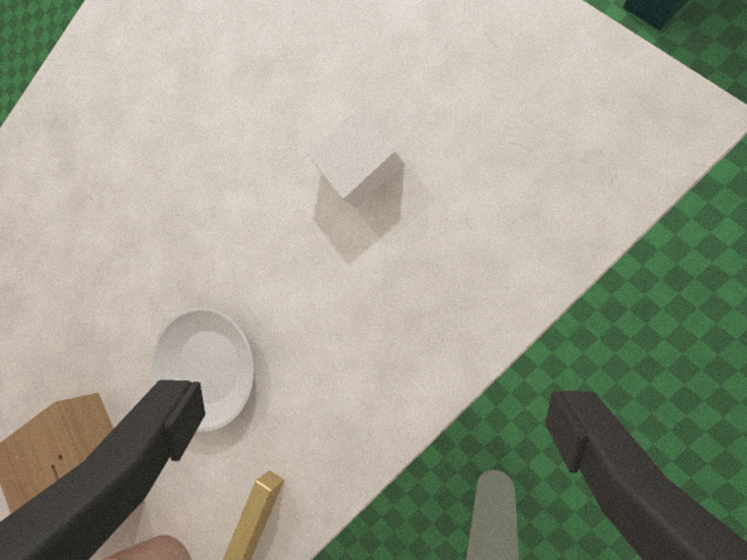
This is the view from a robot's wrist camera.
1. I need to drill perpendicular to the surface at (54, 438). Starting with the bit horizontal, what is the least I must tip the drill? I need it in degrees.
90
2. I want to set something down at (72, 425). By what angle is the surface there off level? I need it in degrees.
90
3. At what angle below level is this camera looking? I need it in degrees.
73
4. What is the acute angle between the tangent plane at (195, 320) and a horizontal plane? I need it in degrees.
30
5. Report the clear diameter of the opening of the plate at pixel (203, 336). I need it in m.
0.132
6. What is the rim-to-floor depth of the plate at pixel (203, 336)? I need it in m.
0.014
